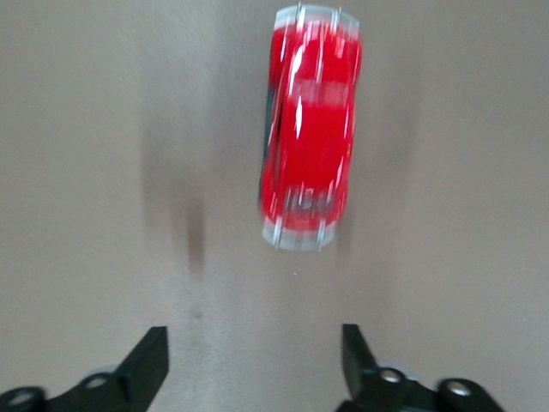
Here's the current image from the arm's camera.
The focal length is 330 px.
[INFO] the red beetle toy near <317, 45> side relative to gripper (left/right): right
